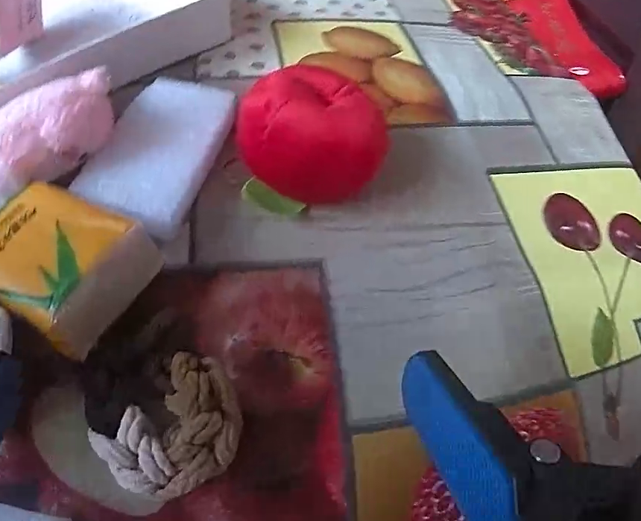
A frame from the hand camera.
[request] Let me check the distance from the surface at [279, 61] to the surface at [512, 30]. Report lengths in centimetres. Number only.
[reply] 21.5
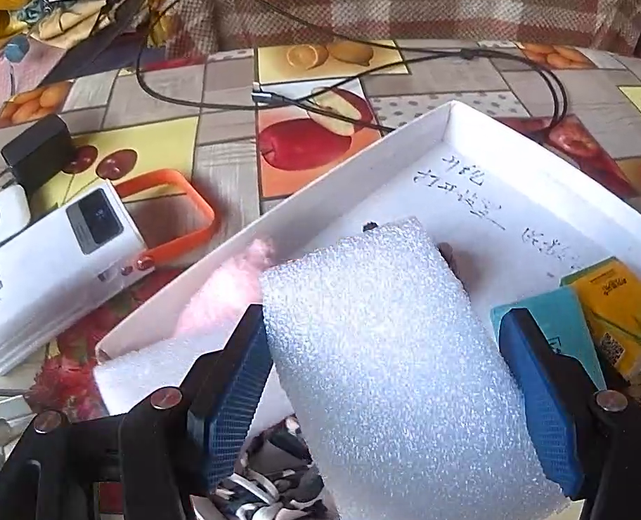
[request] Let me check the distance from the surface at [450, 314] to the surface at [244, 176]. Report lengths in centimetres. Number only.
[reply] 25.3
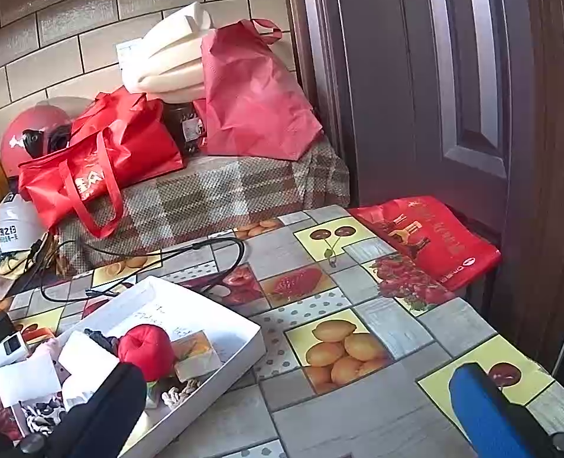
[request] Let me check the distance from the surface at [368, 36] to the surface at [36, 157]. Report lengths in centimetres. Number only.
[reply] 88.6
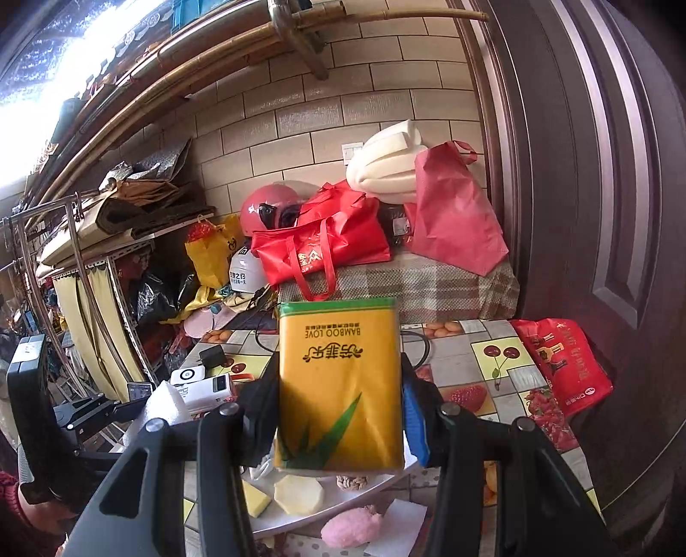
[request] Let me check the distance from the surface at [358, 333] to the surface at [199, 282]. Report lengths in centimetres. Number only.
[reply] 105.0
